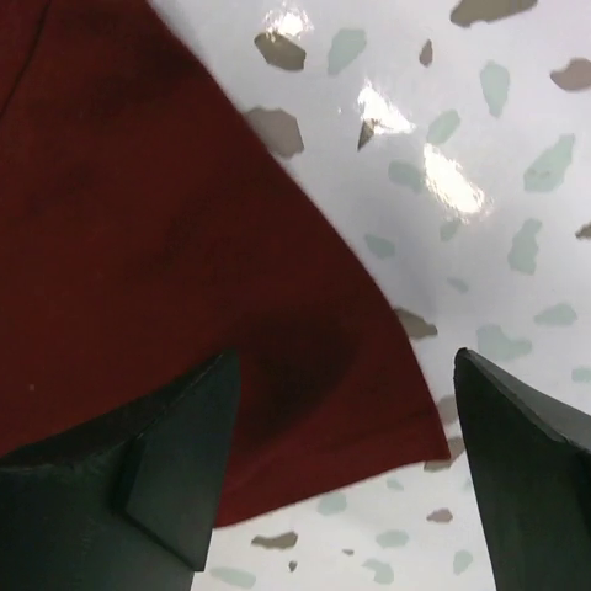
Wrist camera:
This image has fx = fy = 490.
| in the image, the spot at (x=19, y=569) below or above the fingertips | below |
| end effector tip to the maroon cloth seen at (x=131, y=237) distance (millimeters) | 74 |
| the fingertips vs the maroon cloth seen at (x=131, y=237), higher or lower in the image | lower |
